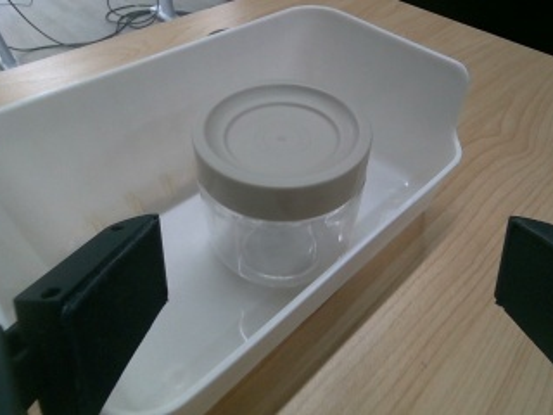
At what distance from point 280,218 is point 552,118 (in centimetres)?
31.6

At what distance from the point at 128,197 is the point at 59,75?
0.728ft

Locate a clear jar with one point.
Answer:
(279,189)

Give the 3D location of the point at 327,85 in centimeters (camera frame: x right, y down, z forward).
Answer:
(3.8, -9.1, 27.7)

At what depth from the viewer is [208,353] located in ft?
0.63

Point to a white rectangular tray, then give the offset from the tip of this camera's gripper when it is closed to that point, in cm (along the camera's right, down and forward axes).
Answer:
[90,146], offset (-11.6, -4.0, 9.4)

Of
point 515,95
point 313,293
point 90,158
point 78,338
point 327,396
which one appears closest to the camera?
point 78,338

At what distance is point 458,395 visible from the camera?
0.574 ft

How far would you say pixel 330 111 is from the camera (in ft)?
0.58

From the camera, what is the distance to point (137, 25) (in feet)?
6.33

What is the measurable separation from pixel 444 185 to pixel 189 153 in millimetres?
182

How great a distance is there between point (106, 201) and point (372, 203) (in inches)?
6.66

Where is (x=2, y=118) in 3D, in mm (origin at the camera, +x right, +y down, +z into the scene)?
(-122, -40, 174)

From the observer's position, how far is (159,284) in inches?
3.55

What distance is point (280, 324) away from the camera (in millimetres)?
150

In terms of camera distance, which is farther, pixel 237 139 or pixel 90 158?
pixel 90 158

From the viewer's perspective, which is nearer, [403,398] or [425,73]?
[403,398]

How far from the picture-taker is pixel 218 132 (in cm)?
16.6

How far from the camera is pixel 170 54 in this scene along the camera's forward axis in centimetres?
21.0
